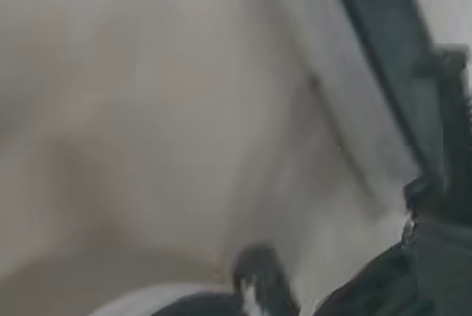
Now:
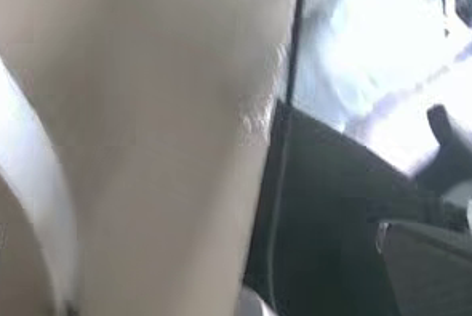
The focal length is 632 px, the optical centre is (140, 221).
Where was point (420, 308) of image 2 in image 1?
on the gripper
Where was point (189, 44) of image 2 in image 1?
out of view
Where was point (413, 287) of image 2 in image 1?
on the gripper
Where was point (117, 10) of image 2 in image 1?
out of view
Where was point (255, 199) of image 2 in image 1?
out of view
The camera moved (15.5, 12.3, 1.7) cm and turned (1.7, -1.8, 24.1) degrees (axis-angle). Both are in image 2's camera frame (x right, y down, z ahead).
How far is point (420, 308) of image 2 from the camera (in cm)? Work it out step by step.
In image 1: it moves with the camera, so can't triangulate
Depth ≈ 9.2 cm
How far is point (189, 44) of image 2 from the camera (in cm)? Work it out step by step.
In image 1: out of view, so can't triangulate
Depth ≈ 25.1 cm
